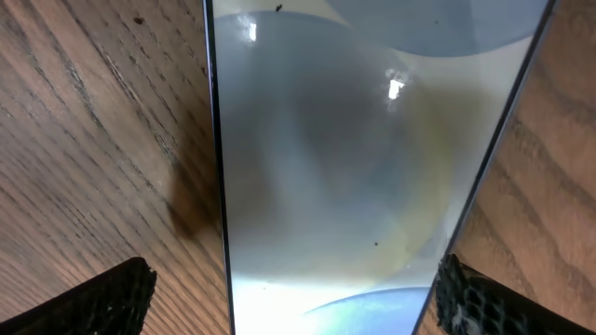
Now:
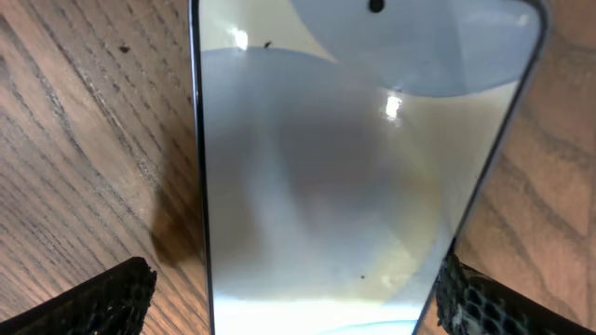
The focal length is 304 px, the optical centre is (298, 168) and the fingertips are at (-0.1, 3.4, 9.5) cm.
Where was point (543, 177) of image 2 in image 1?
[557, 141]
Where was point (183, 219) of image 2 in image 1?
[200, 190]
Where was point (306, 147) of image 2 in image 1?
[318, 113]
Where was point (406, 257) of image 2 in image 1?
[419, 224]
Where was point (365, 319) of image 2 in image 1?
[378, 287]
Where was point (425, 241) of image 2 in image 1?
[437, 208]
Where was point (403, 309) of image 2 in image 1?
[416, 276]
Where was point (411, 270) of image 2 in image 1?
[424, 236]
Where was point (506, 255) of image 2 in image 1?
[518, 223]
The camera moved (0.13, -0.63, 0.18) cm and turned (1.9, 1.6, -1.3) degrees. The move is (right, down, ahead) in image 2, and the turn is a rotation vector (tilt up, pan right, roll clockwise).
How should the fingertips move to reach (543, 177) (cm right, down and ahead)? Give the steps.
Same point in image 1: (557, 141)
Lens distortion: small
Without the rotation = (557, 141) rotated by (-1.9, -1.6, 1.3) degrees = (543, 157)
Disparity in y = 157 - 177 = -20 px
Pixels from centre = 157 - 168 = -11 px
Depth = (focal length · move down - pixels from centre · move ahead) / disparity = (304 · (-0.63) - (-11) · 0.18) / (-20) = (-191.52 - (-1.98)) / (-20) = -189.54 / (-20) = 9.5 cm
Right of the camera = (x - centre x) · depth / focal length = (543 - 298) · 9.5 / 304 = 7.7 cm
Down from the camera = (y - centre y) · depth / focal length = (177 - 168) · 9.5 / 304 = 0.3 cm
Offset = (right, down, depth) - fingertips = (7.7, 0.3, 9.5) - (-0.1, 3.4, 9.5) = (7.8, -3.1, 0.0) cm
Between the fingers? no
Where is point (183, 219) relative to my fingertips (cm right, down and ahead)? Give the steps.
Same point in image 1: (200, 190)
Lens distortion: small
Without the rotation = (200, 190) rotated by (-1.9, -1.6, 1.3) degrees = (190, 198)
Disparity in y = 198 - 219 = -21 px
Pixels from centre = 198 - 168 = 30 px
Depth = (focal length · move down - pixels from centre · move ahead) / disparity = (304 · (-0.63) - 30 · 0.18) / (-21) = (-191.52 - 5.4) / (-21) = -196.92 / (-21) = 9.4 cm
Right of the camera = (x - centre x) · depth / focal length = (183 - 298) · 9.4 / 304 = -3.6 cm
Down from the camera = (y - centre y) · depth / focal length = (219 - 168) · 9.4 / 304 = 1.6 cm
Offset = (right, down, depth) - fingertips = (-3.6, 1.6, 9.4) - (-0.1, 3.4, 9.5) = (-3.5, -1.8, -0.1) cm
Between the fingers? maybe
